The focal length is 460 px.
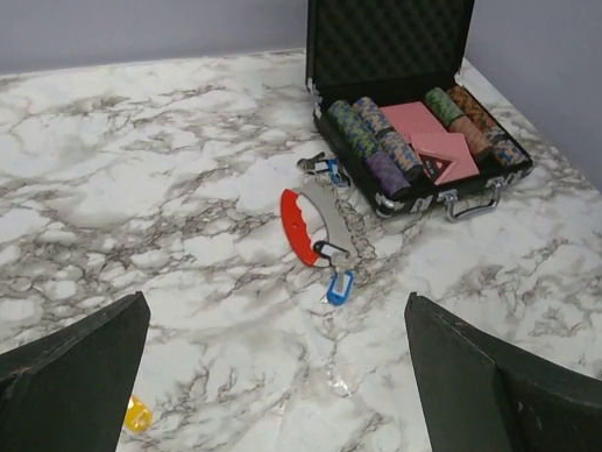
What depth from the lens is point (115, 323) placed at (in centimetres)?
12.2

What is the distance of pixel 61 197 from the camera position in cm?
51.7

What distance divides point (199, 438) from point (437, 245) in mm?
380

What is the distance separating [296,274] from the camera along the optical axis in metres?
0.528

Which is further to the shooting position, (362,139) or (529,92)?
(529,92)

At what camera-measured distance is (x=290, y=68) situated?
774 mm

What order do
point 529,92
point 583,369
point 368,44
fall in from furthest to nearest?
1. point 529,92
2. point 368,44
3. point 583,369

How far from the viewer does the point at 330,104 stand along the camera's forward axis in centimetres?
67.8

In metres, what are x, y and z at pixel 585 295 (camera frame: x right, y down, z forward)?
(0.386, 0.094, 0.615)

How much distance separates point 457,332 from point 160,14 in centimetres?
69.1

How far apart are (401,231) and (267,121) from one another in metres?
0.252

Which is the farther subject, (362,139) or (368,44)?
(368,44)

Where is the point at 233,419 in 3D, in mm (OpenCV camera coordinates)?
(-63, 180, 414)

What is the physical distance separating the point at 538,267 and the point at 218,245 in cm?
43.6

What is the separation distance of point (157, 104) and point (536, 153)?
24.63 inches

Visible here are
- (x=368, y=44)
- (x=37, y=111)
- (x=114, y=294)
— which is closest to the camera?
(x=114, y=294)

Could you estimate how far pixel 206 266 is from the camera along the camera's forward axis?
50.6 cm

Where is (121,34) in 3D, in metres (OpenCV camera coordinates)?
(-0.258, -0.274, 0.661)

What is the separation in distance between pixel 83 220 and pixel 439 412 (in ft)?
1.579

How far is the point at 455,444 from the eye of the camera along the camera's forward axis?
0.339 feet

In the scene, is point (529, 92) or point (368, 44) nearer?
point (368, 44)

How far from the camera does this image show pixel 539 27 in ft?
2.751

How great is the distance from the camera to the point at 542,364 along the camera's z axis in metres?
0.091
